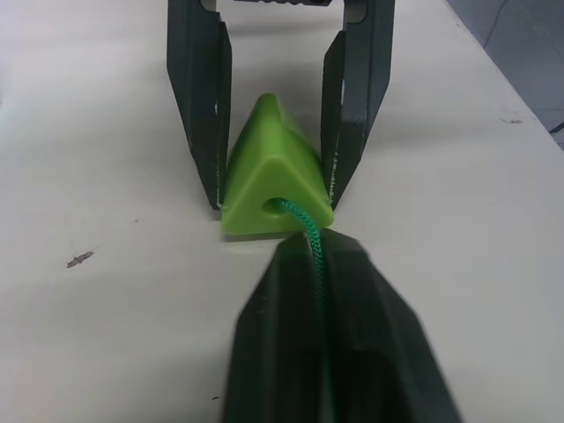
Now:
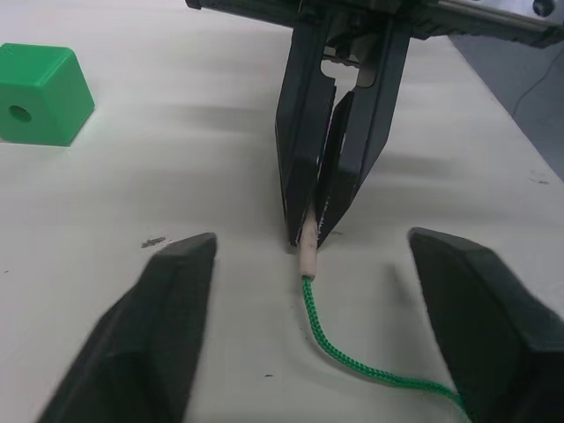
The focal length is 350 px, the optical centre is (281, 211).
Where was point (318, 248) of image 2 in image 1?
moved
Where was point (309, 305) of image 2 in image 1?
moved
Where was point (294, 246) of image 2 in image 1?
moved
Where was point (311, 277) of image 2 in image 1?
moved
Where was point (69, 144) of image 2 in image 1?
out of view
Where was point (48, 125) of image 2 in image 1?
out of view
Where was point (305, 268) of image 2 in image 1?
moved
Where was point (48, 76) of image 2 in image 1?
out of view
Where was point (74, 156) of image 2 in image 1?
out of view
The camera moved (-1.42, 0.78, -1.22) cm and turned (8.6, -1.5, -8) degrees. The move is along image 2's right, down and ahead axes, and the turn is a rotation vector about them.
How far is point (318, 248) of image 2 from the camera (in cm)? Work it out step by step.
In image 1: it moved, so can't triangulate
Estimated depth ≈ 11.5 cm
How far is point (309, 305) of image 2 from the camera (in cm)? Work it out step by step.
In image 1: it moved, so can't triangulate
Estimated depth ≈ 10.1 cm
